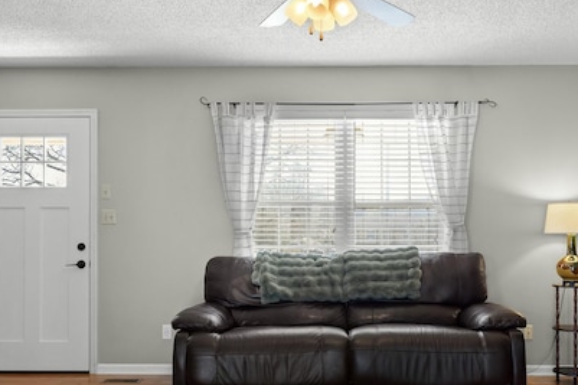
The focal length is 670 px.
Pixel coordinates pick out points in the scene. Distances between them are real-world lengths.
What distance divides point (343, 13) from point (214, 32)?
5.41 feet

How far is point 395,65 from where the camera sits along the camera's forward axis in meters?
5.24

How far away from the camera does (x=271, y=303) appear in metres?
4.67

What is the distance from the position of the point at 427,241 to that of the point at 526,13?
1889mm

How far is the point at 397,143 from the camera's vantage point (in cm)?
521

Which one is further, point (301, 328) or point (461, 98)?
point (461, 98)

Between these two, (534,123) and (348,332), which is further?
(534,123)

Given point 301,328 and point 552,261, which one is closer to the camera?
point 301,328

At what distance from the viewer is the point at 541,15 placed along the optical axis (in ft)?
13.1

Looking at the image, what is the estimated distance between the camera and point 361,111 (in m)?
5.24

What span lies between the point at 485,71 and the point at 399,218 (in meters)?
1.33

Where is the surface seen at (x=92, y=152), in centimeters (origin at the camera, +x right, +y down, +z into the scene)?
(-153, -31, 536)

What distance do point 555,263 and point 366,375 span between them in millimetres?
2040

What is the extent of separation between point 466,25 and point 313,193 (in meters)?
1.71

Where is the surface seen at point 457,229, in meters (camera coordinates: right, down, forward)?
(1.29, 0.29, 5.06)

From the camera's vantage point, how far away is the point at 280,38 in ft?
14.9

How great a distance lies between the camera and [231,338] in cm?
402

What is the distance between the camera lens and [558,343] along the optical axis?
496cm

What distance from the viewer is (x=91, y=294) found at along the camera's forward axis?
5278mm

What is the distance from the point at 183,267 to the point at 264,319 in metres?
0.94

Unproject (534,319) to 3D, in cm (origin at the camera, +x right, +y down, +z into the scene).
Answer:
(190, 98, 505)
